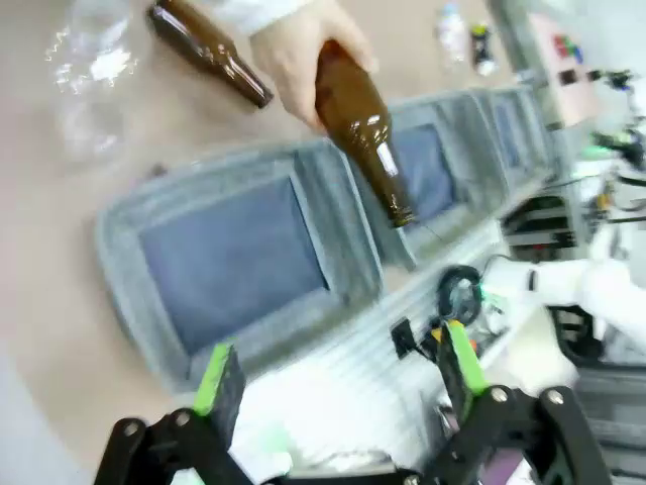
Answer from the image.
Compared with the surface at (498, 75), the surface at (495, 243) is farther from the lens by 8 inches.
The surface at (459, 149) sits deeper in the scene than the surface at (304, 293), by 6 inches.
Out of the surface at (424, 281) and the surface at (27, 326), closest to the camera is the surface at (27, 326).
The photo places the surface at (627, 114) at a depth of 79 inches.
